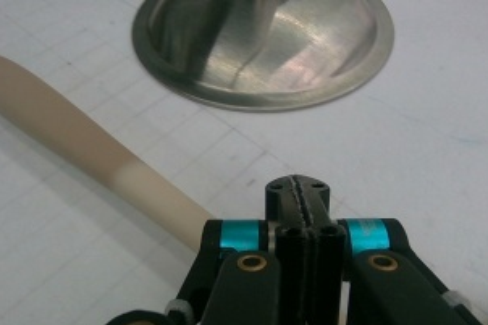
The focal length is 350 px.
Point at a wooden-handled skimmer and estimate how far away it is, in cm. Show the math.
Position in the image: (68, 133)
Endpoints: (72, 164), (100, 126)
Apparent size = √((100 - 72)² + (164 - 126)²) = 47 px
Real size ≈ 2.1 cm
Distance from the camera = focal length · real size / apparent size = 350 · 2.1 / 47 = 15.6 cm
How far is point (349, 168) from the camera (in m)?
0.147
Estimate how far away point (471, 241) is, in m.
0.129
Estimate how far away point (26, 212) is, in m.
0.136
